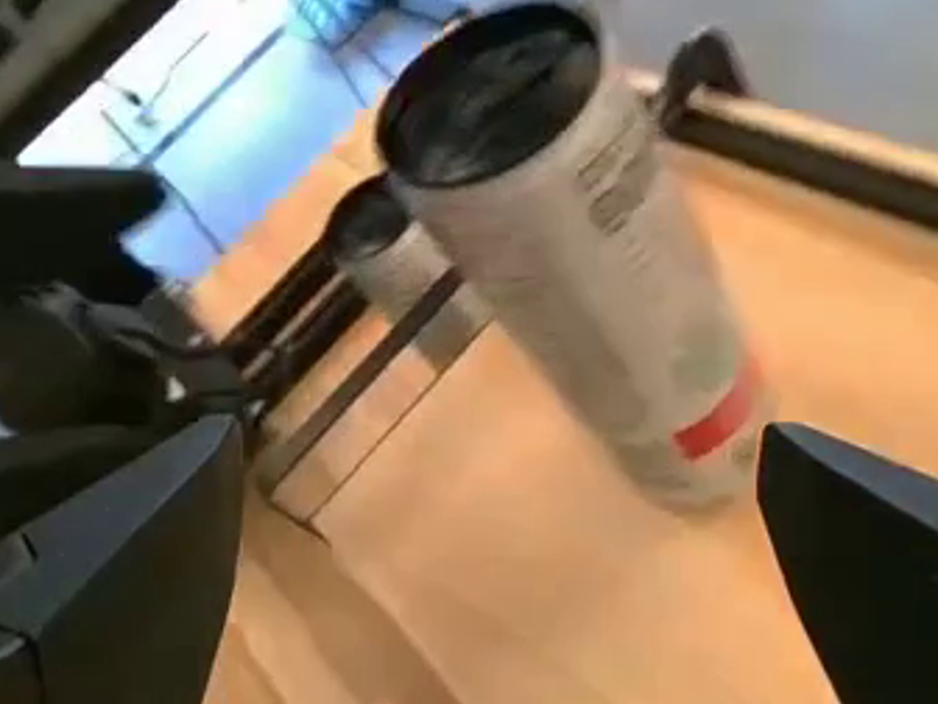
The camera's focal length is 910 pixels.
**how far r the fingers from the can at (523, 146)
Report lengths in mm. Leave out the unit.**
85

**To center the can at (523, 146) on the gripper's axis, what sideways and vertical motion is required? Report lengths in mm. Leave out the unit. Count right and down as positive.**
6, -21

